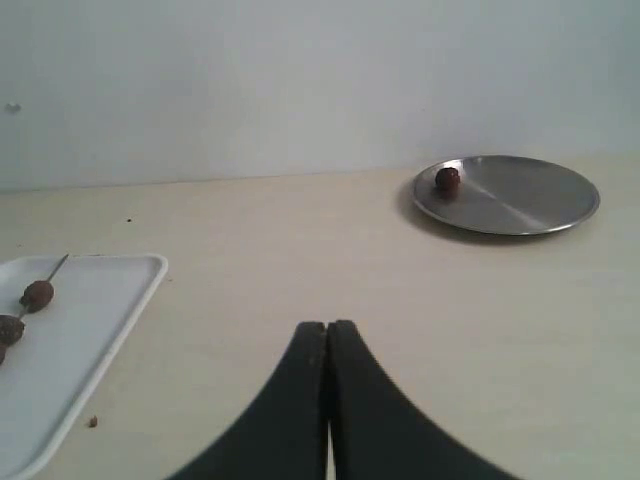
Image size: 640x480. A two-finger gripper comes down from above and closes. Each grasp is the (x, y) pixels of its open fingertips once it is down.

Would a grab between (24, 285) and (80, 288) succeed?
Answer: No

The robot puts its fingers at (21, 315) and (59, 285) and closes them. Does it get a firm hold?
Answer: Yes

